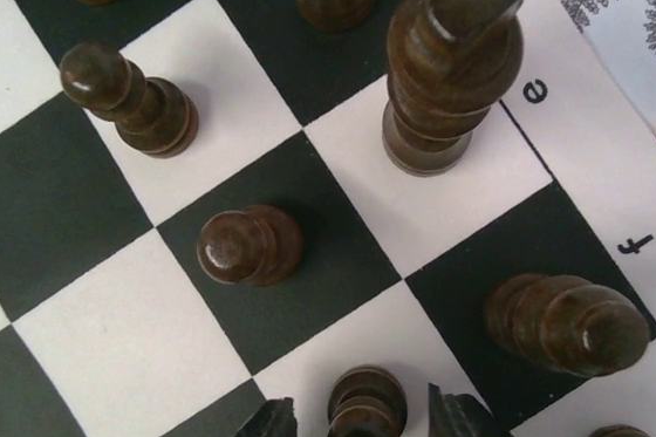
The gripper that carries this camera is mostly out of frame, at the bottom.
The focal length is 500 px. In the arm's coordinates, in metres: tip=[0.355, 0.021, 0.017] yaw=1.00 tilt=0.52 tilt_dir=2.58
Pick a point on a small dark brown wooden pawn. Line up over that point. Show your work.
Small dark brown wooden pawn: pixel (366, 424)
Spot straight below the gripper: (373, 425)
Gap right in the image ≈ 0.000 m
Gap up in the image ≈ 0.006 m
Image right, in the arm's axes = (cos(yaw), sin(yaw)) = (cos(1.00), sin(1.00)) = (0.540, 0.841)
Image up, in the arm's axes = (-sin(yaw), cos(yaw)) = (-0.841, 0.540)
Move = gap right × image right + gap up × image up = 0.000 × (0.540, 0.841) + 0.006 × (-0.841, 0.540) = (-0.005, 0.003) m
New position = tip + move = (0.355, 0.021) + (-0.005, 0.003) = (0.350, 0.024) m
Distance to move = √((-0.005)² + 0.003²) = 0.006 m
Already lined up (within 0.02 m)? 0.006 < 0.02, so yes
